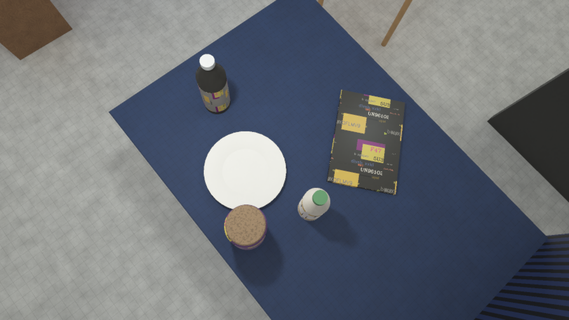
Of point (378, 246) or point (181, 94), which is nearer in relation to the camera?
point (378, 246)

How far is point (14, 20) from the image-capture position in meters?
1.59

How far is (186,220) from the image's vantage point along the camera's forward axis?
1620 millimetres

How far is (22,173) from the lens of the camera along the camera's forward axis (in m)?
1.63

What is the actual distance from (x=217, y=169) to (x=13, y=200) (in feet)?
4.06

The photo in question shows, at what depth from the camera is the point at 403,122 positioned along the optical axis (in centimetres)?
96.6

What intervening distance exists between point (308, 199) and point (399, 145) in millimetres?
320

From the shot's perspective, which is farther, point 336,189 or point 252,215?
point 336,189

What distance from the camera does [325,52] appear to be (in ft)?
3.31

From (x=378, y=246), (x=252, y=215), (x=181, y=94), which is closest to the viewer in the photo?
(x=252, y=215)

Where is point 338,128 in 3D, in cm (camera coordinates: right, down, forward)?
(13.6, -8.0, 93.8)

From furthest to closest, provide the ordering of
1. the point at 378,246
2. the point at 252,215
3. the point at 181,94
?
the point at 181,94 > the point at 378,246 > the point at 252,215

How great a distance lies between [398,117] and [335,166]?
0.715 feet

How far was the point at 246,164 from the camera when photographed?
0.90 metres

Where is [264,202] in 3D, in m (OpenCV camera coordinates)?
(-0.047, 0.101, 0.870)

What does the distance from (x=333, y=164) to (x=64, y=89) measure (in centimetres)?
147.0

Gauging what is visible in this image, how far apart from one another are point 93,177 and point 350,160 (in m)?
1.25

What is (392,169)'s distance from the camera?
918mm

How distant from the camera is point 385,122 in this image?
0.95 metres

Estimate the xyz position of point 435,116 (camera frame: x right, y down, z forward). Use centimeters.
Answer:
(75.5, -21.7, 184.0)

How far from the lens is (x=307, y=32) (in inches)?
40.17

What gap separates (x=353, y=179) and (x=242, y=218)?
1.024 feet
